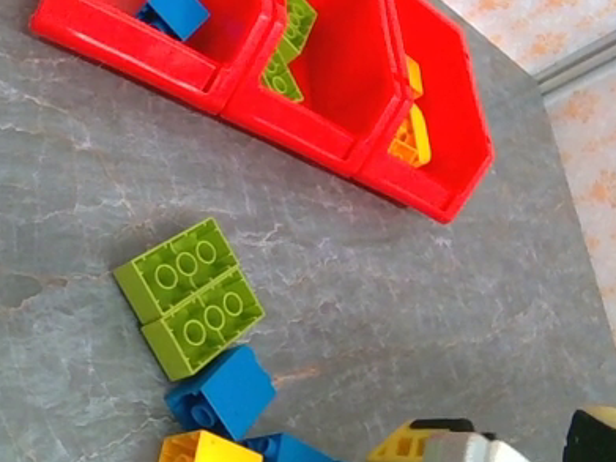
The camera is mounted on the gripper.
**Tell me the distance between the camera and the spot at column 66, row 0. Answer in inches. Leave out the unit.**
11.7

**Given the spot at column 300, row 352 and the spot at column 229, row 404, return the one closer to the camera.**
spot at column 229, row 404

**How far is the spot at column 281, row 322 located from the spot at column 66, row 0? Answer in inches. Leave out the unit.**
8.7

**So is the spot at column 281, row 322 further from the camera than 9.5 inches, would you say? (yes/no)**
yes

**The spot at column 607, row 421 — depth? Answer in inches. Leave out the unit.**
3.5

